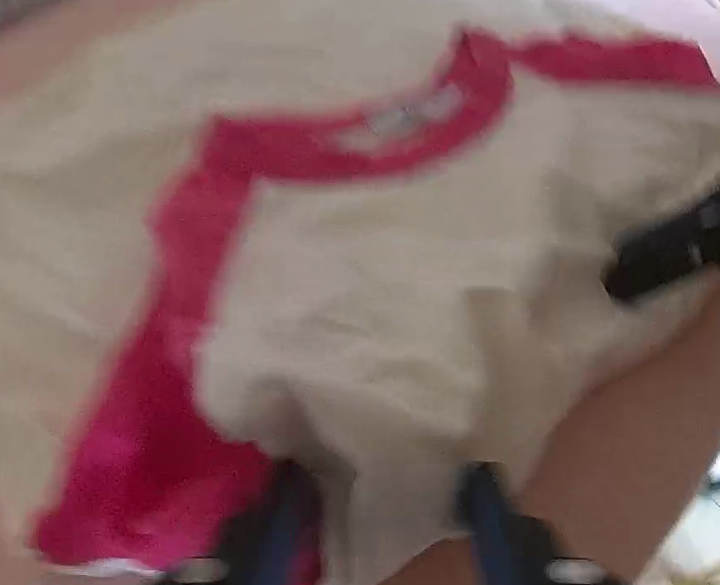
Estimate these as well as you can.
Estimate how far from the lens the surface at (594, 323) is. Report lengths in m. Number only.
0.177
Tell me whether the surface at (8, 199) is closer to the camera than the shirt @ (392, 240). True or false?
false
